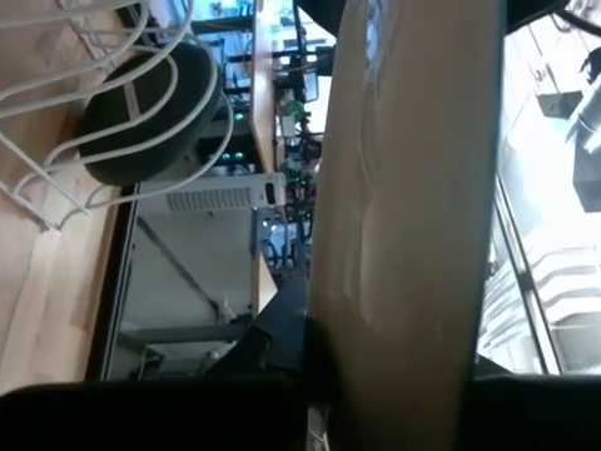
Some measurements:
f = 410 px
Find the depth of the cream underside at (405,226). I need it in meters. Tell me briefly.
=> The cream underside at (405,226) has a depth from the camera of 0.06 m.
quick q: pixel (229,40) farther from cam than pixel (172,248)? Write 1 for yes and 0 for no.
=> 1
what is distance of pixel (16,372) to the camera
I need it in meters. Tell me briefly.
=> Looking through the camera, pixel (16,372) is about 0.36 m away.
How far would I have to move to get from the cream underside at (405,226) to pixel (535,177) in a straight line (meters)? Tell me briefly.
=> Straight-line distance, the cream underside at (405,226) to pixel (535,177): 3.47 m.
How far from the camera would you say pixel (425,411) is (meters)? Tell me briefly.
=> Relative to the camera, pixel (425,411) sits at a depth of 0.05 m.
Which object, pixel (138,290) or pixel (535,177), has more distance to the camera? Tell me briefly.
=> In this photo, of pixel (138,290) and pixel (535,177), the more distant one is pixel (535,177).
